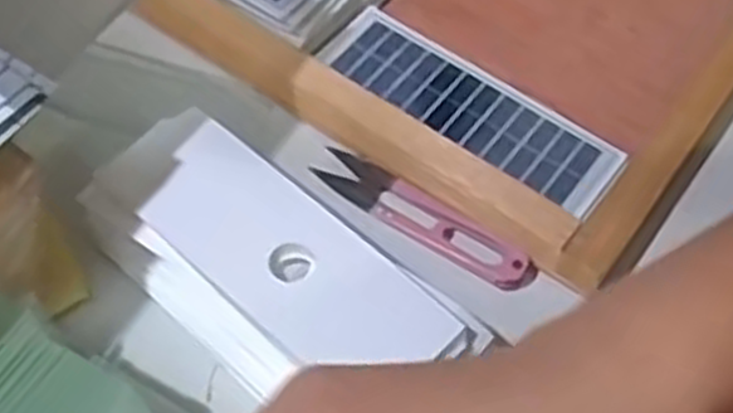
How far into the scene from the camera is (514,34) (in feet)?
1.658

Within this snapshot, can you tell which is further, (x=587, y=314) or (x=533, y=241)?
(x=533, y=241)

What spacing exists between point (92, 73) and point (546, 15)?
0.748 feet

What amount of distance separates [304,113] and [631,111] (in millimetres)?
154

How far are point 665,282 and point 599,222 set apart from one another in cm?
12.0

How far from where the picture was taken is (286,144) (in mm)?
454

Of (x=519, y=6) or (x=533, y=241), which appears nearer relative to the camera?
(x=533, y=241)

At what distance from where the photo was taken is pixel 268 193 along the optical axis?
38.7 cm

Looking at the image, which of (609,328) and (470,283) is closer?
(609,328)

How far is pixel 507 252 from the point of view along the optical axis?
0.421 m

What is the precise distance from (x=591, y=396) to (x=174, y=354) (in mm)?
194

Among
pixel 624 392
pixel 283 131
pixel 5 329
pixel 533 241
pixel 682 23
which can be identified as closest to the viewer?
pixel 624 392

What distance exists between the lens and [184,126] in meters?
0.402

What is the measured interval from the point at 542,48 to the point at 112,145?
0.705ft

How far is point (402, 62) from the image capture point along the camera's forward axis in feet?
1.557

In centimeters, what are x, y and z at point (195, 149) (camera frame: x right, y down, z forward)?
(-6.7, -2.3, 39.2)

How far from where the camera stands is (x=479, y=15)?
51.5 cm

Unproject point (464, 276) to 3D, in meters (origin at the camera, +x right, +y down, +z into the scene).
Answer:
(0.042, 0.030, 0.427)

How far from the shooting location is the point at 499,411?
24.2 cm

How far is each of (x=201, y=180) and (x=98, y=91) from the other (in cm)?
10.2

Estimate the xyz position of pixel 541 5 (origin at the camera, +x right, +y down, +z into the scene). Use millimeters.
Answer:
(90, -104, 516)

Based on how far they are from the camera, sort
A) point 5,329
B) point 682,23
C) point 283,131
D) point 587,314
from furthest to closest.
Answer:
point 682,23, point 283,131, point 5,329, point 587,314

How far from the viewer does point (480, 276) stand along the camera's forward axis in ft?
1.374
